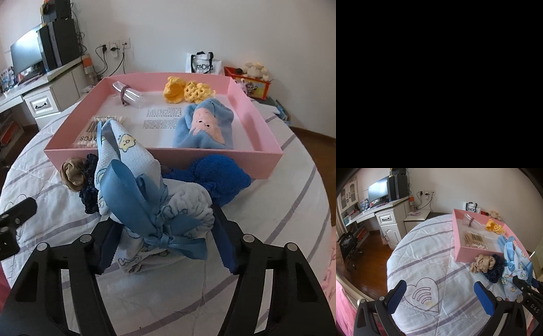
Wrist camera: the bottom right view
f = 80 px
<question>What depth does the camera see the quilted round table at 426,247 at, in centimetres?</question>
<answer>25.5 cm</answer>
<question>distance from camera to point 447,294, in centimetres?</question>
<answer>17.2 cm</answer>
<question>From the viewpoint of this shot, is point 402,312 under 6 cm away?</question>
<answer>No</answer>
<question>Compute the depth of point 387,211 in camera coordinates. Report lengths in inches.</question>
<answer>35.3 in</answer>
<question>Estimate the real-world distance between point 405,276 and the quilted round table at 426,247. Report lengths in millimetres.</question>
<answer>109 mm</answer>
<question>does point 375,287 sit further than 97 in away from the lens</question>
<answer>No</answer>
